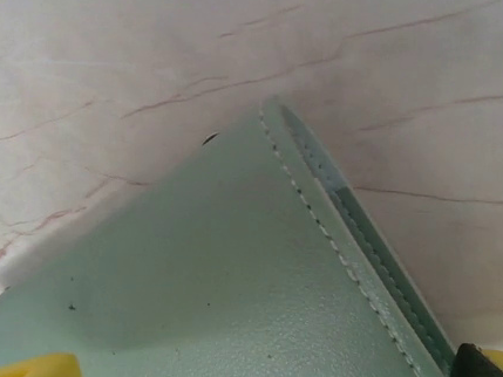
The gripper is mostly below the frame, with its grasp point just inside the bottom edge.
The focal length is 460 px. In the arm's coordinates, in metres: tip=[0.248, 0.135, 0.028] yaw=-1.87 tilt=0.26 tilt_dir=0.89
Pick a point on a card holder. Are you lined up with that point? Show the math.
Card holder: pixel (232, 306)
Going straight down, the gripper lands at: (269, 375)
Gap right in the image ≈ -0.007 m
Gap up in the image ≈ 0.016 m
Image right, in the arm's axes = (cos(yaw), sin(yaw)) = (cos(-1.87), sin(-1.87)) = (-0.295, -0.956)
Image up, in the arm's axes = (-sin(yaw), cos(yaw)) = (0.956, -0.295)
Move = gap right × image right + gap up × image up = -0.007 × (-0.295, -0.956) + 0.016 × (0.956, -0.295) = (0.017, 0.002) m
Target = tip + move = (0.248, 0.135) + (0.017, 0.002) = (0.265, 0.137) m
Distance to move = √(0.017² + 0.002²) = 0.017 m
Lined up (within 0.02 m)? 0.017 < 0.02, so yes
